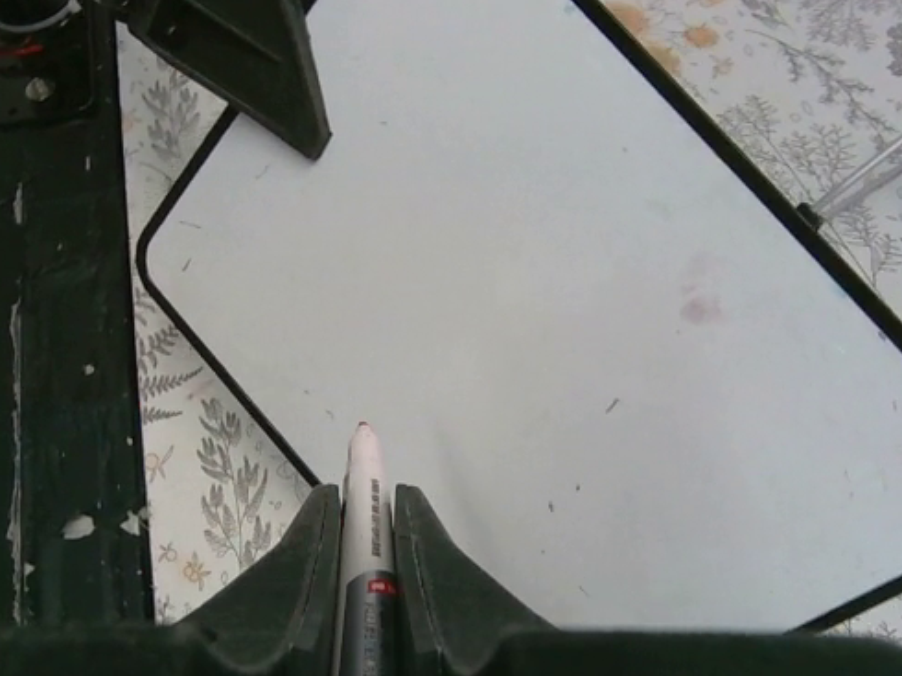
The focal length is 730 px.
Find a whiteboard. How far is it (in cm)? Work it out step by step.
Location: (637, 402)
Edge pixels: (329, 115), (803, 620)
Span in pixels = sqrt((803 - 329)^2 + (620 - 115)^2) = 693 px
Real span: about 24.9 cm
Depth = focal length * real span / span in pixels = 730 * 24.9 / 693 = 26.2 cm
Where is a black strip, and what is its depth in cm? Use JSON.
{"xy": [838, 268], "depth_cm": 21.9}
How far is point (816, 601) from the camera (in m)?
0.24
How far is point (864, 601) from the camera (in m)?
0.24
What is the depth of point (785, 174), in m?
0.42
